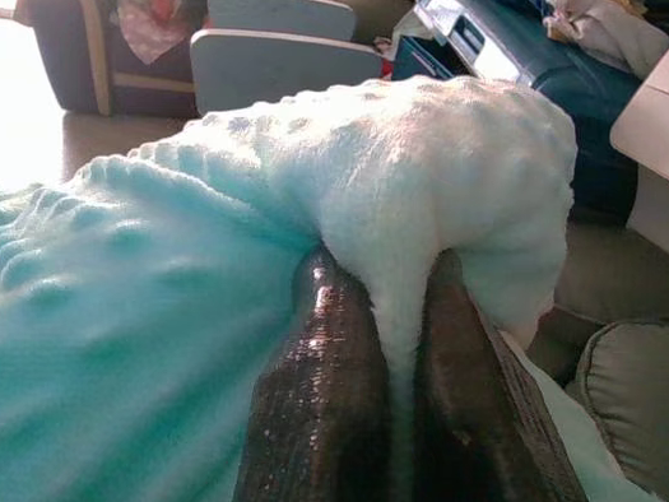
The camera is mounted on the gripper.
Nearer to camera: the surface at (477, 347), or the surface at (269, 143)? Answer in JSON.
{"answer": "surface at (477, 347)"}
What's the z-distance of the surface at (249, 217) from the camera, in millimetres? Answer in JSON.
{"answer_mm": 107}
distance camera the surface at (98, 480)
In millimetres, please. Answer in JSON.
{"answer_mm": 76}
Distance of the surface at (407, 129) from the lens, in millimetres? Answer in JSON.
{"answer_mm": 91}
depth from camera for the surface at (226, 394)
In millimetres, please. Answer in JSON.
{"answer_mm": 87}
